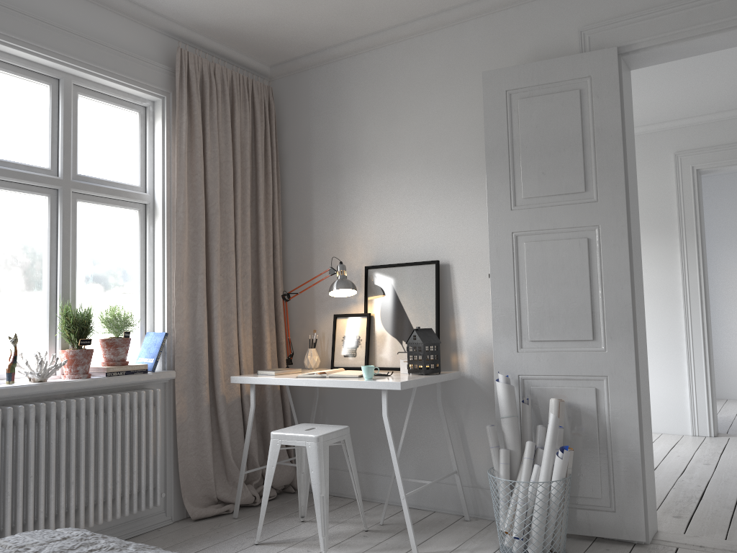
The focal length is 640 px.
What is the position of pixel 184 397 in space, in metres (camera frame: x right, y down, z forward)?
(-1.01, 0.68, 3.52)

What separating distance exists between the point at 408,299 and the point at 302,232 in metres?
0.94

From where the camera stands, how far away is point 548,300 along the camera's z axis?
3.15 meters

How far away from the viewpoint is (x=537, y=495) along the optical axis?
9.00 ft

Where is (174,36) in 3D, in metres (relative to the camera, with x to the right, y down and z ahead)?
(-1.13, -1.38, 3.70)

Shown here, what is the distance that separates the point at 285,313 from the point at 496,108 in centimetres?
175

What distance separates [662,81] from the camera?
4.76 m

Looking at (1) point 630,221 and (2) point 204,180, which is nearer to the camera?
(1) point 630,221

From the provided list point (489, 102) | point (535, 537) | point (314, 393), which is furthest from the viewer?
point (314, 393)

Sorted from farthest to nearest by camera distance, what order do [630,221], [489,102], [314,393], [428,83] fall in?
[314,393] > [428,83] > [489,102] > [630,221]

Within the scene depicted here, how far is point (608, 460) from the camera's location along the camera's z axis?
2.99 m

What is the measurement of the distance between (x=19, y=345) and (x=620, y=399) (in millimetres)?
2817

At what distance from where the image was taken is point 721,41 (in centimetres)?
298

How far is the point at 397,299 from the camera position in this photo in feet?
12.1

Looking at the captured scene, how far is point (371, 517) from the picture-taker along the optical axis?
3464mm

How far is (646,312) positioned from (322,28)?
12.8 ft

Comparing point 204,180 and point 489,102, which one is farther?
point 204,180

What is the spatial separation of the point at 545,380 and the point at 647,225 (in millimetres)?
3341

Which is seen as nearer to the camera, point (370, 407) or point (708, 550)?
point (708, 550)

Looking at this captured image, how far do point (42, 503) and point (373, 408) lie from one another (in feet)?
5.87

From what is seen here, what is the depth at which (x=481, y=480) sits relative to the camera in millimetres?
3411

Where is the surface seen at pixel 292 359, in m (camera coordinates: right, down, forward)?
(-0.50, 0.56, 4.17)

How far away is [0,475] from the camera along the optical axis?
268cm
